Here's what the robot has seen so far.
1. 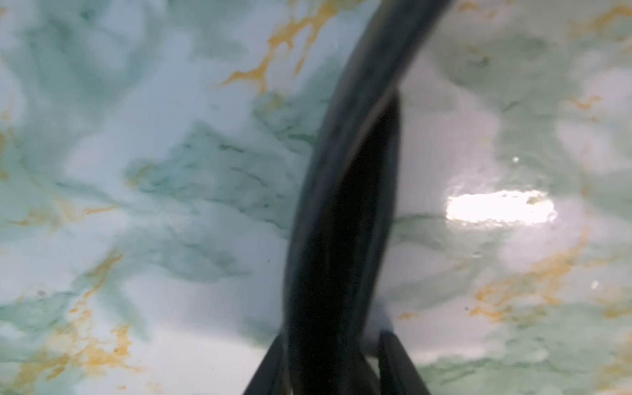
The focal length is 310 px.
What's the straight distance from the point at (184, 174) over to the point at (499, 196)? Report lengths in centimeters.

7.6

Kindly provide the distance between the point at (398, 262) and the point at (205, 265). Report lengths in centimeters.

5.4

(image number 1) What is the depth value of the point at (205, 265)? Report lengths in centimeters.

8.9

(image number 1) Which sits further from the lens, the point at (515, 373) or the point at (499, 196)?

point at (515, 373)

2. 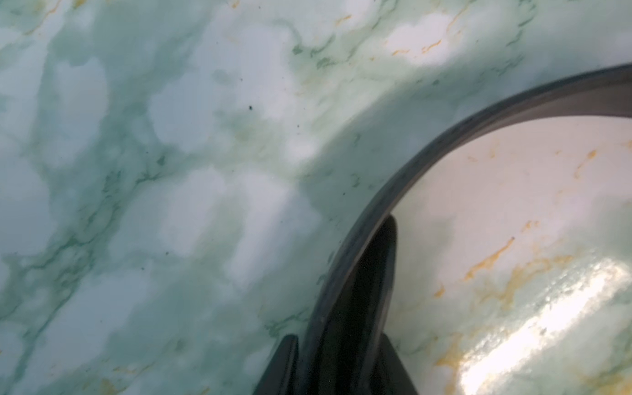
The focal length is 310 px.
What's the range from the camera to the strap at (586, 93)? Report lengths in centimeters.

8.5

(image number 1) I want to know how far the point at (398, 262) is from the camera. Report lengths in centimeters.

8.2

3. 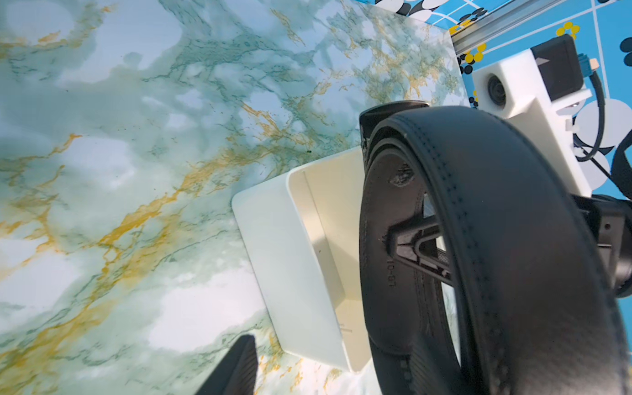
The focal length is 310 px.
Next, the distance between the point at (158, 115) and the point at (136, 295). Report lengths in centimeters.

10.4

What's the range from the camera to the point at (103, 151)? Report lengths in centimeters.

17.8

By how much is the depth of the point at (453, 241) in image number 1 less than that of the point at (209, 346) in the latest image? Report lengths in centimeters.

12.1

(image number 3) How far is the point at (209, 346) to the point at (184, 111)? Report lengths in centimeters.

14.5

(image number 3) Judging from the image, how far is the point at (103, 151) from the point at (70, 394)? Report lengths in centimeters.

11.4

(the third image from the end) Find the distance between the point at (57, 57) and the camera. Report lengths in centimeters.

6.8

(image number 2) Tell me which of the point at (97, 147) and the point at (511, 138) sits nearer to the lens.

point at (511, 138)

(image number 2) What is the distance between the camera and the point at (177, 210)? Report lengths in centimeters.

10.8

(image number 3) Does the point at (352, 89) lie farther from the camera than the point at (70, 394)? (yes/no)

yes

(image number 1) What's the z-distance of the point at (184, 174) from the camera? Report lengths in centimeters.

7.7

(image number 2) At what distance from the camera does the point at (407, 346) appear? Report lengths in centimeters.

9.6

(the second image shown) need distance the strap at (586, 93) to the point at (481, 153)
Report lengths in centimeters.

3.2

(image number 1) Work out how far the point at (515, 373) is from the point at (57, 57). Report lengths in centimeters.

14.5

